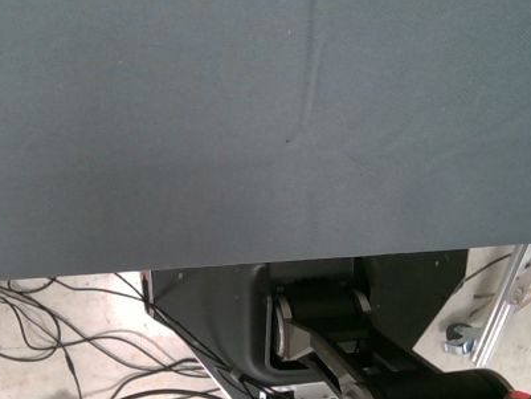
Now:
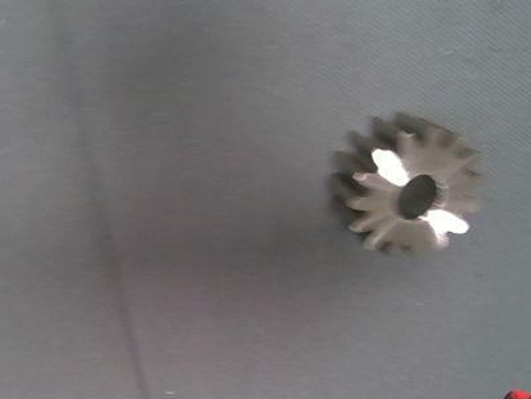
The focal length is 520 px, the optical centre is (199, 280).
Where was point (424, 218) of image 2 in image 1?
out of view
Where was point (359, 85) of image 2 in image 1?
out of view
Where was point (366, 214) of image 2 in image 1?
out of view
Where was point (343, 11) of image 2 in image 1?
out of view
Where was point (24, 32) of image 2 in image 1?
out of view
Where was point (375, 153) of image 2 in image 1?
out of view
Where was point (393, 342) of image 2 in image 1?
out of view
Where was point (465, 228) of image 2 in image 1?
out of view
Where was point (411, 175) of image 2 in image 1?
out of view
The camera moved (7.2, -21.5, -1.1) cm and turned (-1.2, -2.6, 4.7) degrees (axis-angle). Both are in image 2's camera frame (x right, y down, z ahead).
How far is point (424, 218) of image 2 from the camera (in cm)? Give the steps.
In image 1: out of view, so can't triangulate
Estimated depth: about 19.6 cm
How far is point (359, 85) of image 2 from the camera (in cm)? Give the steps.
In image 1: out of view, so can't triangulate
Estimated depth: about 16.9 cm
